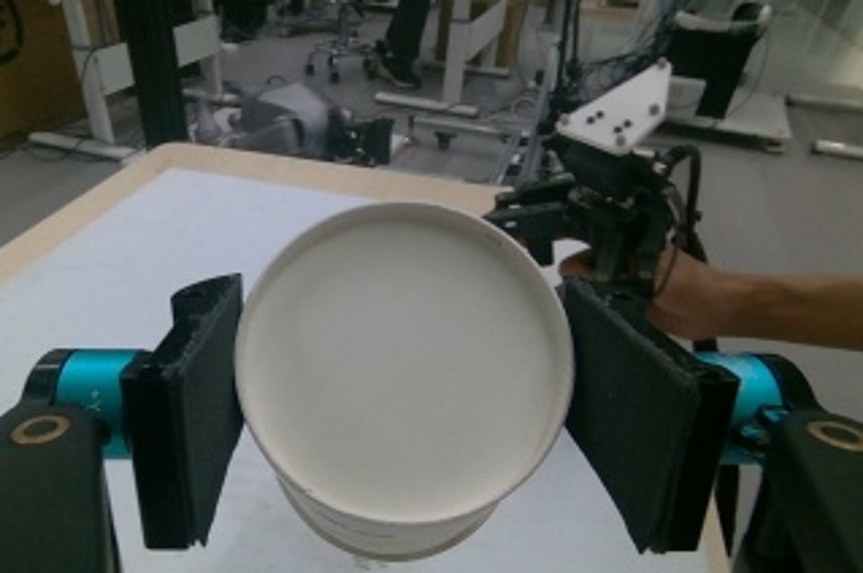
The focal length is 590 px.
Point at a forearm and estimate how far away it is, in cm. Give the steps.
Pixel: (815, 309)
Edge pixels: (820, 343), (821, 275)
Size in pixels = sqrt((821 - 820)^2 + (343 - 275)^2) = 68 px
Physical size: about 4.6 cm
Depth = focal length * physical size / size in pixels = 590 * 4.6 / 68 = 39.9 cm
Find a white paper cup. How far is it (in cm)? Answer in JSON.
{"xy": [407, 339], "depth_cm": 9.0}
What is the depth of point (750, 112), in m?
2.917
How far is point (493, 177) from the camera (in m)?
2.064
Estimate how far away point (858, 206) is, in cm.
221.8
